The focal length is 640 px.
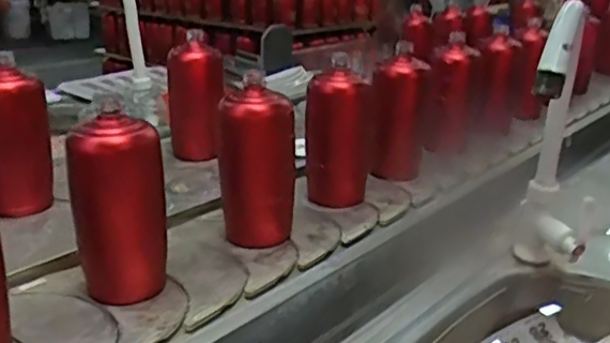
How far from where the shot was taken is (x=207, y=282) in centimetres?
64.3

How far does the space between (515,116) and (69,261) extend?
2.532ft

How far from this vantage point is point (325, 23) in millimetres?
2069

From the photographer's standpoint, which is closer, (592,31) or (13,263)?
(13,263)

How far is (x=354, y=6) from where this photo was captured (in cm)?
210.6

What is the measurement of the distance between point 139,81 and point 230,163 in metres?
0.51

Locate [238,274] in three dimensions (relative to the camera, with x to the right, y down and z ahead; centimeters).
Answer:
(-6.8, 10.5, 65.2)

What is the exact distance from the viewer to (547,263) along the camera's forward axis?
0.73 metres

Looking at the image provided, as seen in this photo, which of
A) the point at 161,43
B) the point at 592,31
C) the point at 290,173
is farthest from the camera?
the point at 161,43

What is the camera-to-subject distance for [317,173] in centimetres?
80.3

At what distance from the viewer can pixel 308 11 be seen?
2028mm

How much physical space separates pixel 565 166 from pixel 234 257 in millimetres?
786

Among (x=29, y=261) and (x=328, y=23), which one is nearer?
(x=29, y=261)

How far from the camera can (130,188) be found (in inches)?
22.34

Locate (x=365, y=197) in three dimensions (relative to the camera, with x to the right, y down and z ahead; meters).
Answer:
(0.081, 0.035, 0.855)

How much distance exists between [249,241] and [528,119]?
0.62 metres

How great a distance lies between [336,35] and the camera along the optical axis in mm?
2121

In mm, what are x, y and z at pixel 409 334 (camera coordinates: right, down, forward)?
(99, 155, 607)

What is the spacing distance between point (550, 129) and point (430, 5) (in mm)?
1545

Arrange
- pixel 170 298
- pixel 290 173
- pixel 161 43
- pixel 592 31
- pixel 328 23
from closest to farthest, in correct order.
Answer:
1. pixel 170 298
2. pixel 290 173
3. pixel 592 31
4. pixel 328 23
5. pixel 161 43

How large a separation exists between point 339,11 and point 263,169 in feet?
4.94

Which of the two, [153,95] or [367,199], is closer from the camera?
[367,199]

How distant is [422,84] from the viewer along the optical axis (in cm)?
85.2
